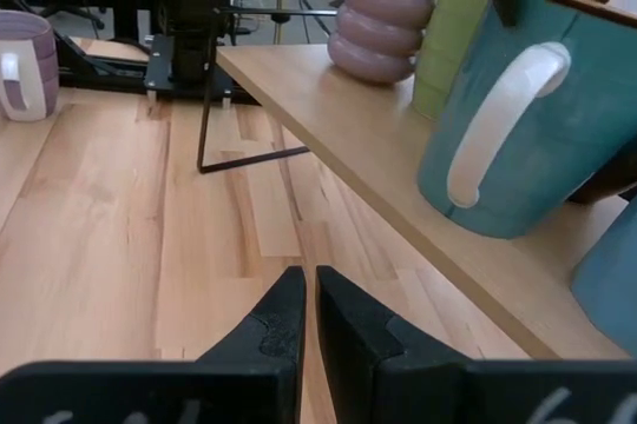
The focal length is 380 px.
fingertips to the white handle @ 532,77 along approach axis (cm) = 5.9
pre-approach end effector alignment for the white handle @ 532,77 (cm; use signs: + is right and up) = [8.8, 5.4]
